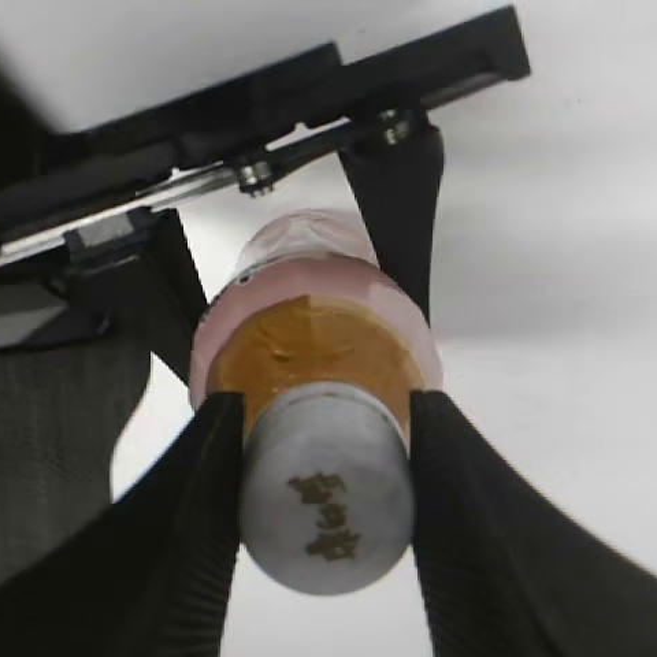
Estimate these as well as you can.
[request] How deep is the bottle relative to the fingertips, in the gripper's pointing direction (mm)? No need to be exact. Reply in plain English.
[reply] Around 27 mm to go.
[request] What move in the plane at right angles to the fingers makes the tool tip face the bottle head-on (mm)? No need to be exact. Reply in plain English.
[reply] Shift it 0 mm to the left and 5 mm up.
[request] Distance between end-effector fingertips and the white cap (mm)? No need to be exact. Reply in plain English.
[reply] I'd put it at 16 mm.
